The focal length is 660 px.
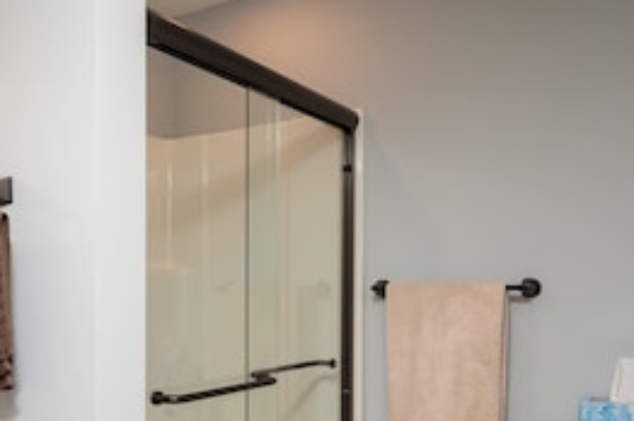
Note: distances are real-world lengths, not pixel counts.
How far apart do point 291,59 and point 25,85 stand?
143cm

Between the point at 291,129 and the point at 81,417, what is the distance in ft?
4.26

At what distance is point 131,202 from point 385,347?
52.3 inches

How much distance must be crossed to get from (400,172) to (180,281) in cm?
97

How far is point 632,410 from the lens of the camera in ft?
6.37

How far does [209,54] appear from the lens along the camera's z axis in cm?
175

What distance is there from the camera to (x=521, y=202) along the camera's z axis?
2.25m

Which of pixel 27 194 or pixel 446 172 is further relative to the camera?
pixel 446 172

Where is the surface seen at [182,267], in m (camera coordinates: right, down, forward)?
(-0.38, 0.16, 1.80)

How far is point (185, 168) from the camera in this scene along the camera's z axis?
6.11ft

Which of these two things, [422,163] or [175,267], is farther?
[422,163]

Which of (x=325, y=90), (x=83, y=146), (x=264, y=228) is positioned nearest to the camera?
(x=83, y=146)

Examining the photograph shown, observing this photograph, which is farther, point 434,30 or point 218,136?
point 434,30

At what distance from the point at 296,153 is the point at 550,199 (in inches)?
31.4

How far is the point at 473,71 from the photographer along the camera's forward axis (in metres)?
2.36

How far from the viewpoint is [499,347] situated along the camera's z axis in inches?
84.6

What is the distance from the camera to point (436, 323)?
2.24m

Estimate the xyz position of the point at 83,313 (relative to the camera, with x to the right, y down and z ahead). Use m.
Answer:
(-0.45, 0.20, 1.19)

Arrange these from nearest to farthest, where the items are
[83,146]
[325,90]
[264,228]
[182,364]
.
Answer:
[83,146] < [182,364] < [264,228] < [325,90]

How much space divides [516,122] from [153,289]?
50.8 inches

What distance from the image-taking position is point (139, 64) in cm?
135

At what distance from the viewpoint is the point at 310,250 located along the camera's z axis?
7.58 feet

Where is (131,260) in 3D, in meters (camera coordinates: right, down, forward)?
(-0.38, 0.10, 1.28)
